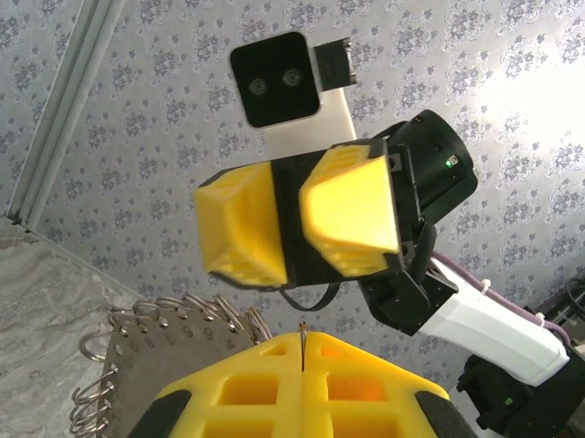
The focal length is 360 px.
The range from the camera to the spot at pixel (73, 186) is 74 cm.
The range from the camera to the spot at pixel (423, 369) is 80 cm.
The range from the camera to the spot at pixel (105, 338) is 61 cm.
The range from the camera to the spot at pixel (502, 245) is 69 cm.
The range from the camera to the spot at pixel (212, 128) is 68 cm.
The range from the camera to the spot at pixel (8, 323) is 54 cm.
